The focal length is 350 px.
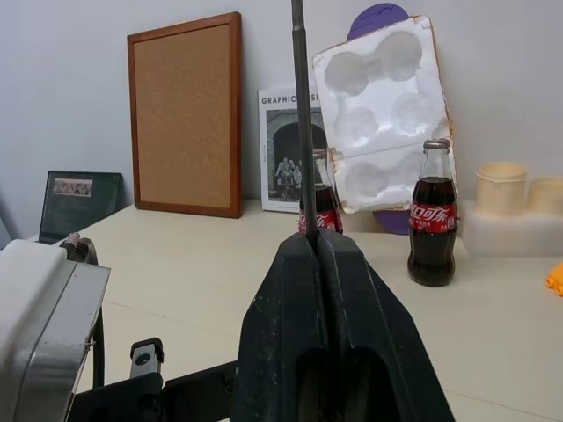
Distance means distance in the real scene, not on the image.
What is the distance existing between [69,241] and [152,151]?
2.334ft

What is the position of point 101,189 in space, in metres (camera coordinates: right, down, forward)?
(-0.495, -0.063, 0.957)

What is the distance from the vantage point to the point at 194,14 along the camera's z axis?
28.36 inches

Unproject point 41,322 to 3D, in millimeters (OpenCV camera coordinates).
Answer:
(-62, 29, 89)

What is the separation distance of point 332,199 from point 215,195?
1.141ft

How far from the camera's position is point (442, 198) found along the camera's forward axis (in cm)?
41.4

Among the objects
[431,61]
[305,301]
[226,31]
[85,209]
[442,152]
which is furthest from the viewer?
[85,209]

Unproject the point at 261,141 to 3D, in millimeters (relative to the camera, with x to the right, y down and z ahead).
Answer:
(-33, -146, 716)

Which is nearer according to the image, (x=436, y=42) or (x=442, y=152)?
(x=442, y=152)

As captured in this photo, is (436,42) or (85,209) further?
(85,209)

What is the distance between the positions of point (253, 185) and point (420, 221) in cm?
44.0

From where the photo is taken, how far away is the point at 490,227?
48.1cm

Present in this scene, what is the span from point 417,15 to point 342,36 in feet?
0.485

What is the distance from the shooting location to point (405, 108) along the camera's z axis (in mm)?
551

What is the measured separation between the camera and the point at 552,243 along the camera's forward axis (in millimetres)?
470

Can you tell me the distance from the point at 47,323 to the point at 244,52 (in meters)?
0.716

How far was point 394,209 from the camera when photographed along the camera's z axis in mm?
550

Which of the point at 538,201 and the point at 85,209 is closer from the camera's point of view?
the point at 538,201

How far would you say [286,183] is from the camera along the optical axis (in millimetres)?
701

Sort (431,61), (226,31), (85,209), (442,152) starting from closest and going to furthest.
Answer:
1. (442,152)
2. (431,61)
3. (226,31)
4. (85,209)

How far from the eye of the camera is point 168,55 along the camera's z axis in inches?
29.57

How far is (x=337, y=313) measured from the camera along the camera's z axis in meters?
0.065

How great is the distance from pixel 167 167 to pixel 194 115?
136mm
